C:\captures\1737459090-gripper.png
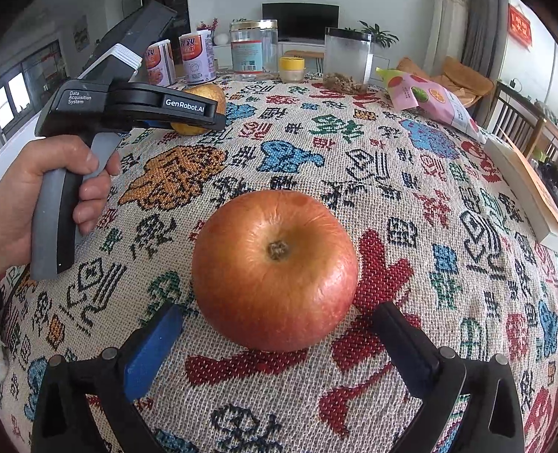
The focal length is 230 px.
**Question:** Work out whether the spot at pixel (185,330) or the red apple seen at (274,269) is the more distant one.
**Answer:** the spot at pixel (185,330)

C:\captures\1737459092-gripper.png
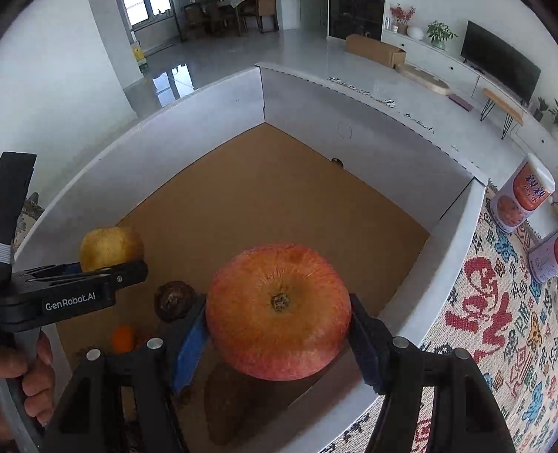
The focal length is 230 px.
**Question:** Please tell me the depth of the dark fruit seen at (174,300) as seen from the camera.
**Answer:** roughly 173 mm

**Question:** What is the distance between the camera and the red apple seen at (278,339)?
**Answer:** roughly 79 mm

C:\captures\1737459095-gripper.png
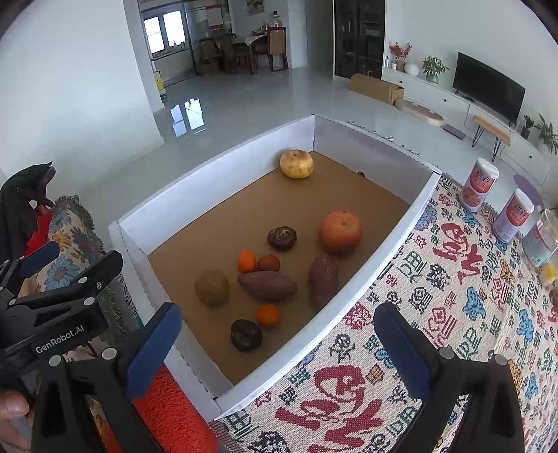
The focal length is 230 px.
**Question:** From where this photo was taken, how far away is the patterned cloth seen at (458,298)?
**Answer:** roughly 276 mm

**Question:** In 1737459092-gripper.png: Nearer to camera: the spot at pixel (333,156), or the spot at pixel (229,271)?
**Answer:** the spot at pixel (229,271)

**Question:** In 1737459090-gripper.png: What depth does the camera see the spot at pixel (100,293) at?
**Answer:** roughly 111 mm

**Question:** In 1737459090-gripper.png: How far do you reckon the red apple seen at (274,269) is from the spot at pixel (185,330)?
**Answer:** roughly 69 mm

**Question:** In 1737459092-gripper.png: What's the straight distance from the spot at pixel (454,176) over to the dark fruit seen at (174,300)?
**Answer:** roughly 268 mm

